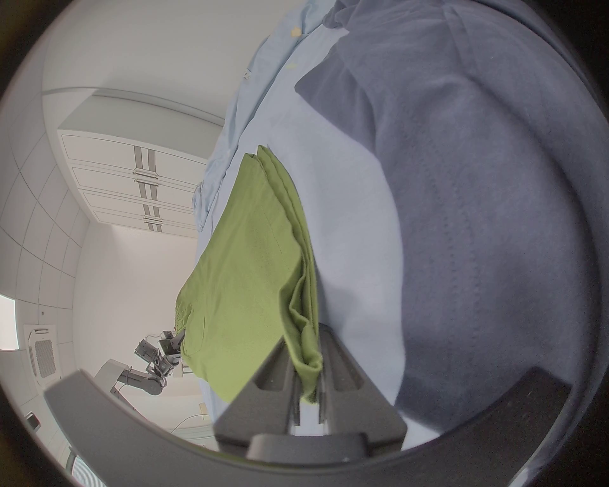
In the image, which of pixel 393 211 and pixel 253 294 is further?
pixel 253 294

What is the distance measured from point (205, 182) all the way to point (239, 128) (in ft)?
1.326

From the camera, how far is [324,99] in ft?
0.346

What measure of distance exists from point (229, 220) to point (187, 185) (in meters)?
1.447

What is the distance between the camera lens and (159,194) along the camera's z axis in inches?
48.44

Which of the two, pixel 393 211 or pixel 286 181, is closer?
pixel 393 211

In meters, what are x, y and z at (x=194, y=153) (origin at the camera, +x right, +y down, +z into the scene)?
(-0.812, -0.671, 0.987)

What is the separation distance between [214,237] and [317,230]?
0.242 m

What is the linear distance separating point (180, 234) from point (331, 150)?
2.631 m

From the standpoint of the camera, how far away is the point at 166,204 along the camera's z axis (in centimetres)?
138.5

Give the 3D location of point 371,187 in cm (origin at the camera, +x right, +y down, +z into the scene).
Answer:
(3.3, -2.7, 7.4)

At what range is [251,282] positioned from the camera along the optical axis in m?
0.150

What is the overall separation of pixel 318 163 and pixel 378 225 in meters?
0.068

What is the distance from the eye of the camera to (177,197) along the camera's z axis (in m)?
1.342

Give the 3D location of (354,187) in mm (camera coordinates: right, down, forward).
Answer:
(27, -30, 82)

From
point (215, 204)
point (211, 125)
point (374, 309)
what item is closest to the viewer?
point (374, 309)

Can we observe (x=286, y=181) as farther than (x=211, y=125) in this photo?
No

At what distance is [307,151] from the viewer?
0.124 meters

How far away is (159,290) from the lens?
2419mm

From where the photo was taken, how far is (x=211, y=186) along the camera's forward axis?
0.640m

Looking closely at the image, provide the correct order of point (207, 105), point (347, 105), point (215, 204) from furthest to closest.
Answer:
1. point (207, 105)
2. point (215, 204)
3. point (347, 105)

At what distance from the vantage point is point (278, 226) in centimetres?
13.0

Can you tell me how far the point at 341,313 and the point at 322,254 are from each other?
3.4cm
